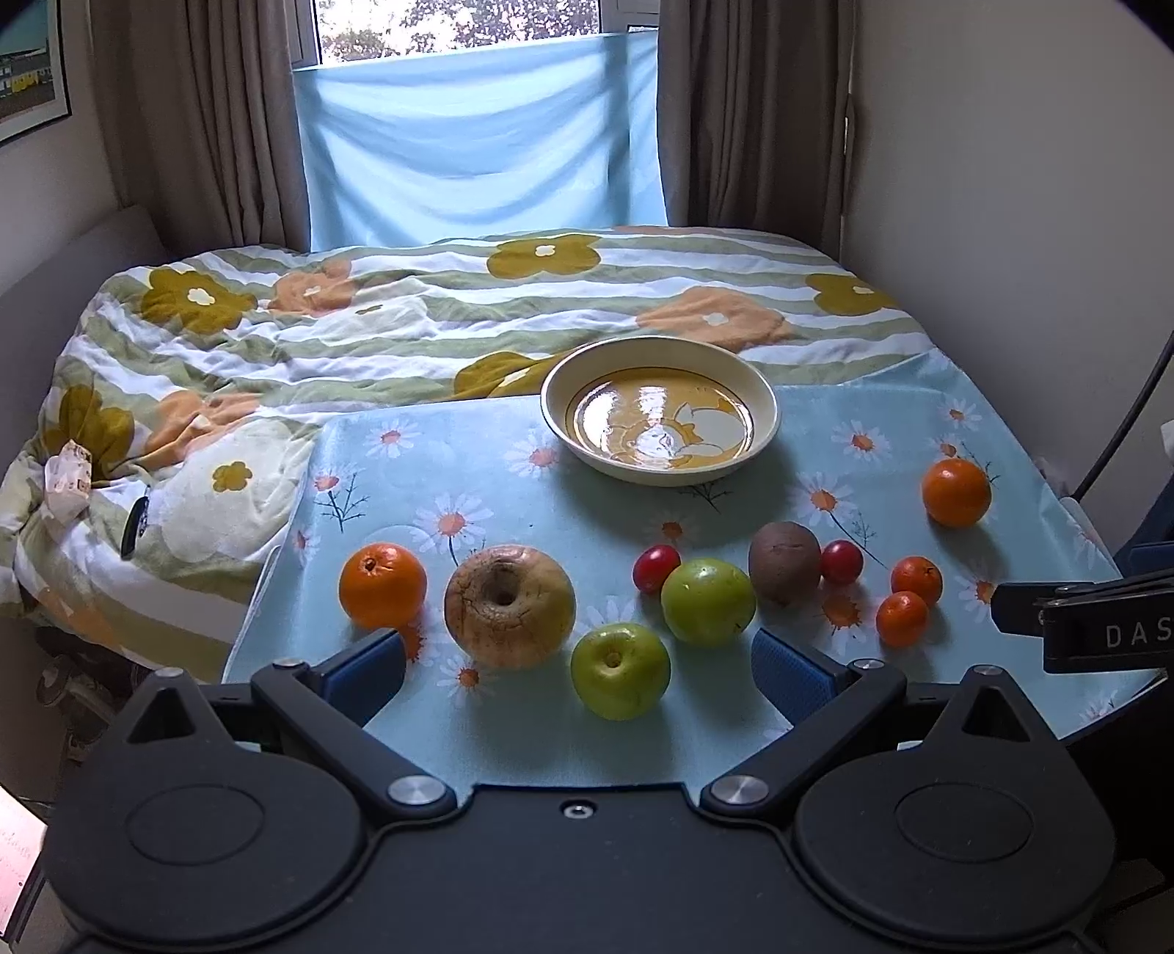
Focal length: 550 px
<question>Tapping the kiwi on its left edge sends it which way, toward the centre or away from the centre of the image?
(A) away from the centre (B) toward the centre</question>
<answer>A</answer>
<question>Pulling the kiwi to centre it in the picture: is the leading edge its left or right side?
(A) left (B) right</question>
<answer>A</answer>
